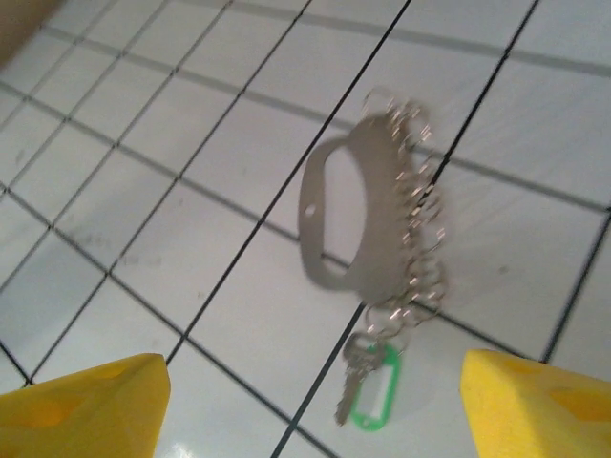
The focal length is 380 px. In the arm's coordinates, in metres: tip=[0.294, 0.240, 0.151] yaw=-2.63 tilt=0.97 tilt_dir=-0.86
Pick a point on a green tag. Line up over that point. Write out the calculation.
Green tag: pixel (375, 391)
Going straight down, the gripper lands at: (386, 401)
Offset right in the image ≈ -0.005 m
Offset up in the image ≈ 0.005 m
Image right, in the arm's axes = (cos(yaw), sin(yaw)) = (cos(-2.63), sin(-2.63)) = (-0.872, -0.490)
Image up, in the arm's axes = (-sin(yaw), cos(yaw)) = (0.490, -0.872)
Move = offset right × image right + offset up × image up = -0.005 × (-0.872, -0.490) + 0.005 × (0.490, -0.872) = (0.007, -0.002) m
Target = tip + move = (0.294, 0.240) + (0.007, -0.002) = (0.301, 0.238) m
Distance to move = √(0.007² + (-0.002)²) = 0.007 m
Lined up already (within 0.02 m)? 0.007 < 0.02, so yes
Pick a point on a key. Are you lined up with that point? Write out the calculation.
Key: pixel (352, 377)
Going straight down, the gripper lands at: (386, 401)
Offset right in the image ≈ -0.018 m
Offset up in the image ≈ 0.013 m
Image right, in the arm's axes = (cos(yaw), sin(yaw)) = (cos(-2.63), sin(-2.63)) = (-0.872, -0.490)
Image up, in the arm's axes = (-sin(yaw), cos(yaw)) = (0.490, -0.872)
Move = offset right × image right + offset up × image up = -0.018 × (-0.872, -0.490) + 0.013 × (0.490, -0.872) = (0.022, -0.003) m
Target = tip + move = (0.294, 0.240) + (0.022, -0.003) = (0.316, 0.237) m
Distance to move = √(0.022² + (-0.003)²) = 0.022 m
Lined up (within 0.02 m)? 0.022 ≥ 0.02, so no
